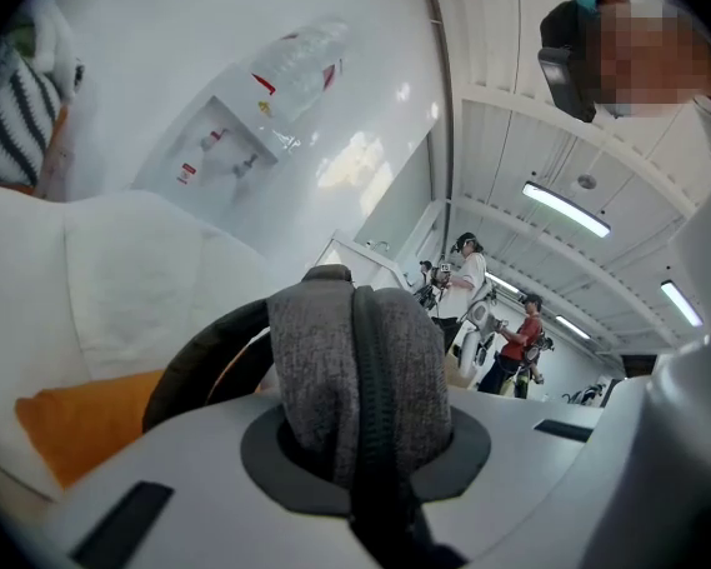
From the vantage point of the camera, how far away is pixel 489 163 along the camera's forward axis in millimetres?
1941

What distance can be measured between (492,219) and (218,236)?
11.826 ft

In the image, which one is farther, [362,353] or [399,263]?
[399,263]

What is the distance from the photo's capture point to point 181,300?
0.244m

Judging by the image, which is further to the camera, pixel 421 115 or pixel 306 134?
pixel 421 115

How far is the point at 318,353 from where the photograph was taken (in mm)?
65

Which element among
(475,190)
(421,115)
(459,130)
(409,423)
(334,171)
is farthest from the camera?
(475,190)

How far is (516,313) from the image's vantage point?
3.705 m

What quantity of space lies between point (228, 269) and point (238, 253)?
48 mm

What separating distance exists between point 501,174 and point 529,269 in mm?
2548

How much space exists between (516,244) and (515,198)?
1.217 meters

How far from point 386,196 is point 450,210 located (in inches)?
82.72

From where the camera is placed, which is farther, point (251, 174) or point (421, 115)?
point (421, 115)

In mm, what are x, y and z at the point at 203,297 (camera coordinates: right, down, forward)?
(-269, 23, 281)

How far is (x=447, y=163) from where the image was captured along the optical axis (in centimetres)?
221.0

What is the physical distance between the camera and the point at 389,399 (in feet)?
0.201

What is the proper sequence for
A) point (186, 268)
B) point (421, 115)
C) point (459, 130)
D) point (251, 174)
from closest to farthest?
point (186, 268)
point (251, 174)
point (421, 115)
point (459, 130)

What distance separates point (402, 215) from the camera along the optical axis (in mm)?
2357

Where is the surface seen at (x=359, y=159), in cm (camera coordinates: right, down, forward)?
(2.3, -80.3, 107.5)

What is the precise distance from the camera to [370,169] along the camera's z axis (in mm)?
1201

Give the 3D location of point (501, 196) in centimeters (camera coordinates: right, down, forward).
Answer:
(224.6, -133.6, 229.9)

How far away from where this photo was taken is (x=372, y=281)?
3.620 ft

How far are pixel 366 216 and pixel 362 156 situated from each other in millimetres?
480
